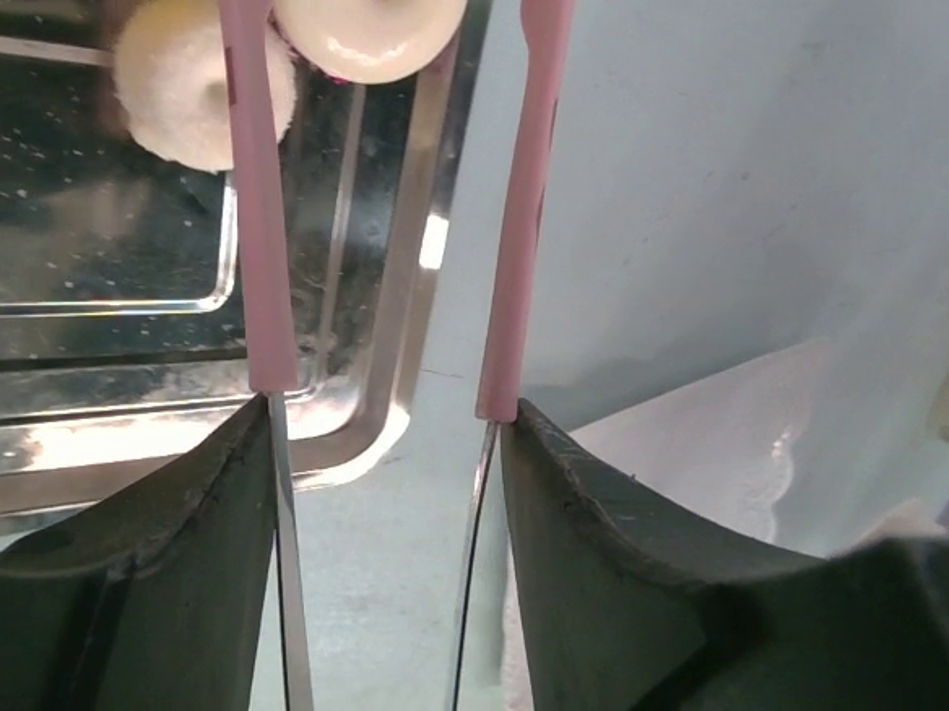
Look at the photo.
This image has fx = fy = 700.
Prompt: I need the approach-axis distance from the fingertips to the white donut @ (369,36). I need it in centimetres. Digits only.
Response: 13.3

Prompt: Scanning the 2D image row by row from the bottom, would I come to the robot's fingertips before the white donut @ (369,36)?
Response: yes

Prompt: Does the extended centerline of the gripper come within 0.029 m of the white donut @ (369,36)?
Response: yes

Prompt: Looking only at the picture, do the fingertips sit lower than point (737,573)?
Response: no

